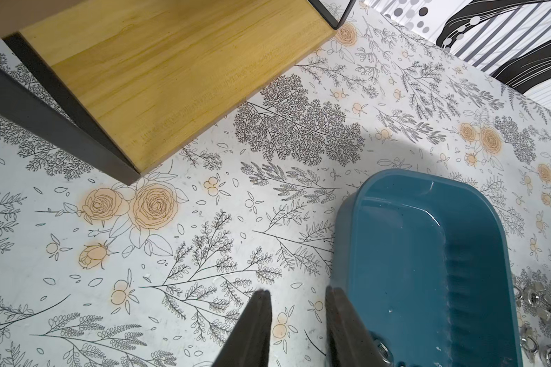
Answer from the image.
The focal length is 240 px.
<question>Which way does the wooden shelf rack at pixel (x=172, y=61) travel if it's shoved outward, away from the photo's middle, right or left?</question>
<answer>left</answer>
<question>Of left or right, which half of the picture contains the part of the wooden shelf rack at pixel (x=172, y=61)?</question>
<answer>left</answer>
<question>Ignoring the half of the frame that the part of the storage box at pixel (x=409, y=244) is in, which half remains to look at, right or left?</question>
<answer>left</answer>
